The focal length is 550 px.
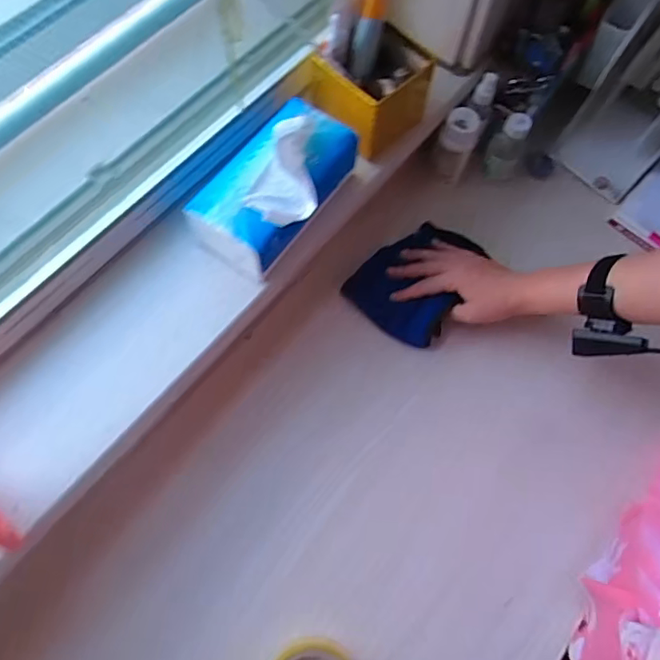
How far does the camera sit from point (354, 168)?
2.054 feet

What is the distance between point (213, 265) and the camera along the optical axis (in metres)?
0.592

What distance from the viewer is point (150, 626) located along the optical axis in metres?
0.567

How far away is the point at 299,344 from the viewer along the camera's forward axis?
68.4 cm

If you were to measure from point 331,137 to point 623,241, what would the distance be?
18.13 inches

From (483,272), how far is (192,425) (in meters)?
0.391

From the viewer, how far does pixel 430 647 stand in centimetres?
58.6

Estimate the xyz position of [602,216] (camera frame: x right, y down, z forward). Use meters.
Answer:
(0.389, -0.163, 0.786)

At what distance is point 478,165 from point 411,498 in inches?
18.47

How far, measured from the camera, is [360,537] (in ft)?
2.006

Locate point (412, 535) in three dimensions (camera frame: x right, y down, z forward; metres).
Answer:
(0.093, 0.232, 0.617)

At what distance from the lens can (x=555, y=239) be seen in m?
0.793

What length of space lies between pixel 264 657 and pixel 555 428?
406 mm

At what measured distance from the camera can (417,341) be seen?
689 mm

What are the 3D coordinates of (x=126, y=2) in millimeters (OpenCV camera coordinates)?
(-310, -499, 849)

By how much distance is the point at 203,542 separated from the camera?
0.589 meters

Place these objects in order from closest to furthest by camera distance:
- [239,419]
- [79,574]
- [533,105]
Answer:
[79,574] → [239,419] → [533,105]

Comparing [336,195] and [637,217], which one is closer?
[336,195]

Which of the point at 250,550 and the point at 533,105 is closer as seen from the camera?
the point at 250,550

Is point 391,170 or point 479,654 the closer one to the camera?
point 479,654

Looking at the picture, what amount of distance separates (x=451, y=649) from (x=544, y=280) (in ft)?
1.363

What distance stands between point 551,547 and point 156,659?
43.8cm

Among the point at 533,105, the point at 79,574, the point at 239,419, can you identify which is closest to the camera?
the point at 79,574
